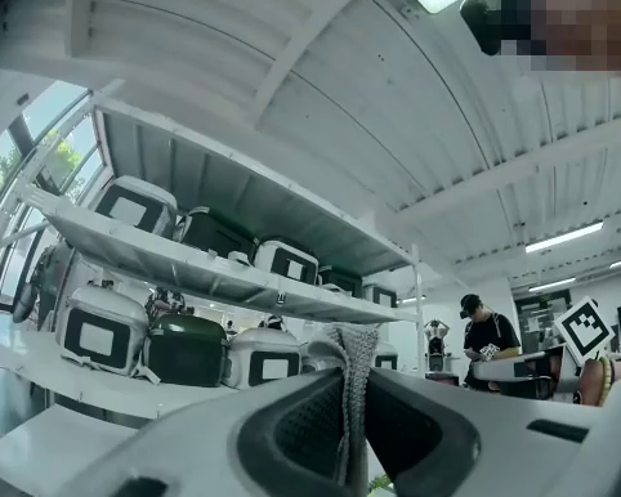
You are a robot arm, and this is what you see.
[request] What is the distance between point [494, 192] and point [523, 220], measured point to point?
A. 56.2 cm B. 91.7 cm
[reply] B. 91.7 cm
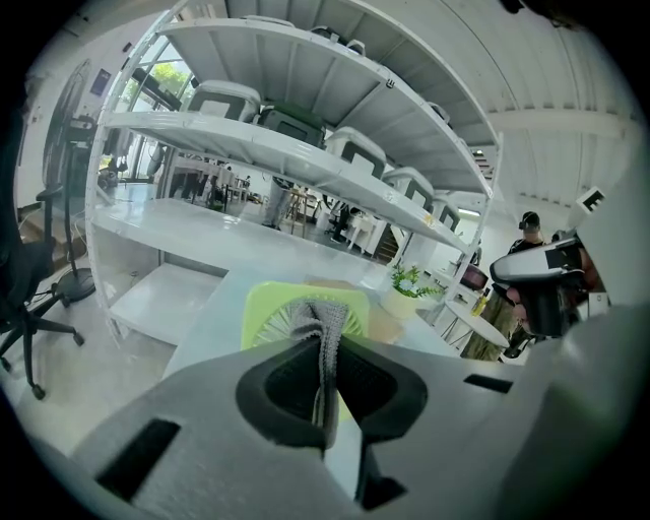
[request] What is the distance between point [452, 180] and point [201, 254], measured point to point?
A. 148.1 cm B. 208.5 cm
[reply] A. 148.1 cm
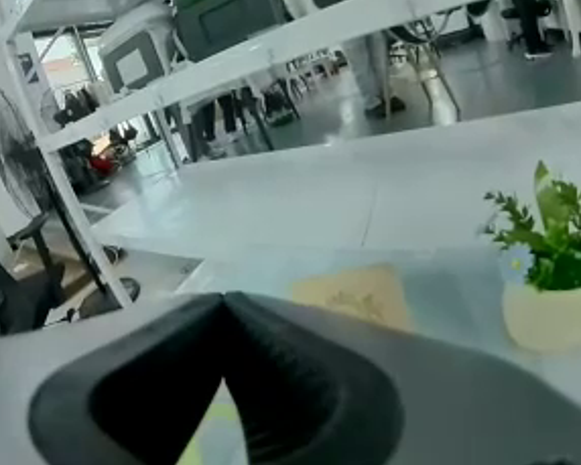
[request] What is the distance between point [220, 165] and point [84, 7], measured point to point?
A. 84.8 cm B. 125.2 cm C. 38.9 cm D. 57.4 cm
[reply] A. 84.8 cm
